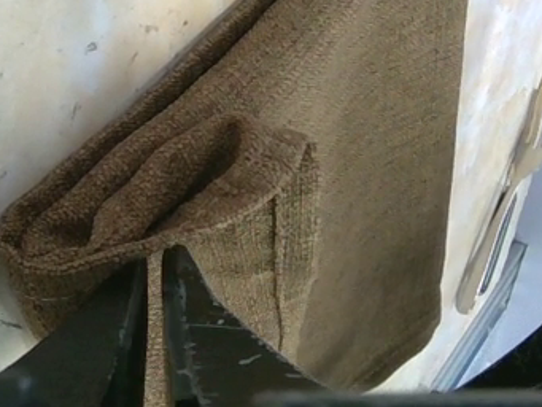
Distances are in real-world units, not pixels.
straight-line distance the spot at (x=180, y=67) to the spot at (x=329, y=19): 5.0 cm
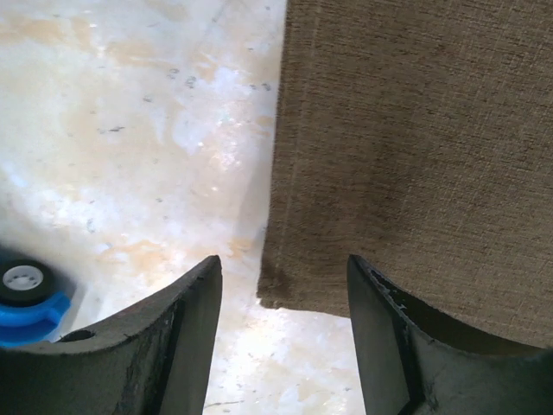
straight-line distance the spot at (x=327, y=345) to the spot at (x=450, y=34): 15.0 cm
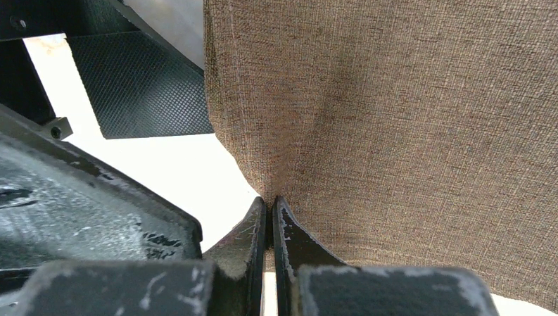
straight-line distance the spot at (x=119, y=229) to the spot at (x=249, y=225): 4.4 cm
